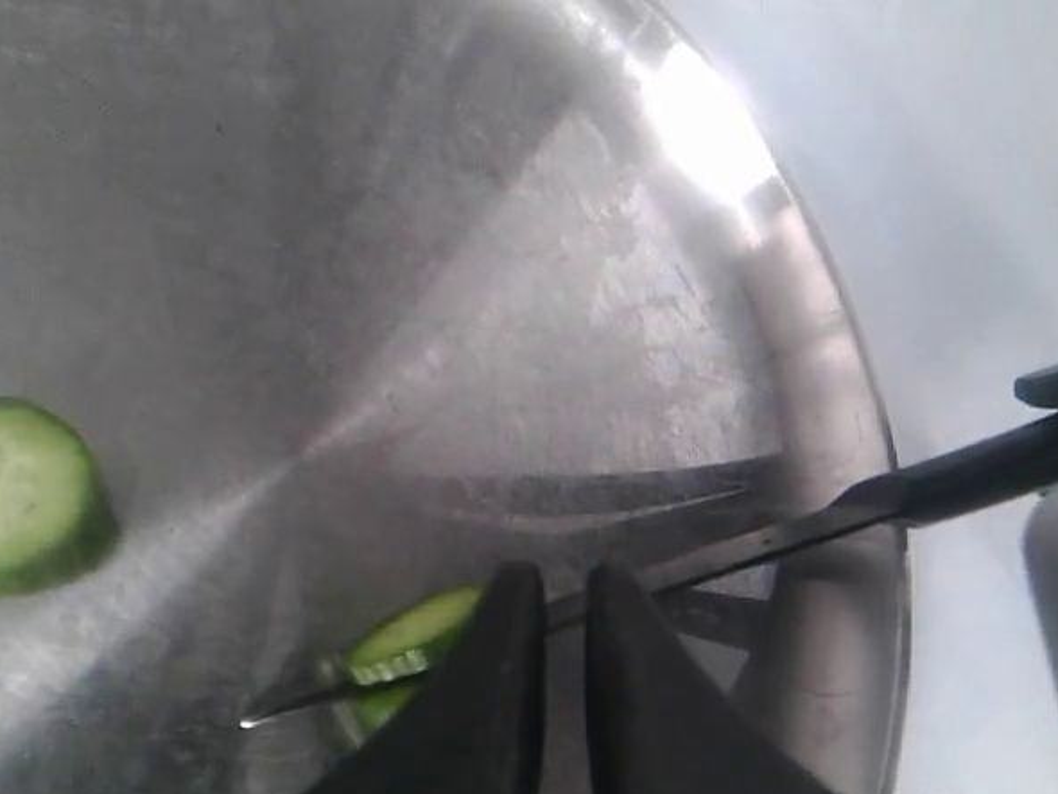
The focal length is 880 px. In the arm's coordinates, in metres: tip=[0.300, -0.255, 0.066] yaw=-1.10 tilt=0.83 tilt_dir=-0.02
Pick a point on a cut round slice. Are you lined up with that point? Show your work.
Cut round slice: pixel (49, 520)
Spot straight below the gripper: (451, 648)
Error right in the image ≈ -0.065 m
Error up in the image ≈ 0.014 m
Image right, in the arm's axes = (cos(yaw), sin(yaw)) = (cos(-1.10), sin(-1.10)) = (0.454, -0.891)
Image up, in the arm's axes = (-sin(yaw), cos(yaw)) = (0.891, 0.454)
Move = error right × image right + error up × image up = -0.065 × (0.454, -0.891) + 0.014 × (0.891, 0.454) = (-0.017, 0.064) m
Target = tip + move = (0.300, -0.255) + (-0.017, 0.064) = (0.283, -0.191) m
Distance to move = √((-0.017)² + 0.064²) = 0.066 m
Lined up (within 0.02 m)? 0.066 ≥ 0.02, so no
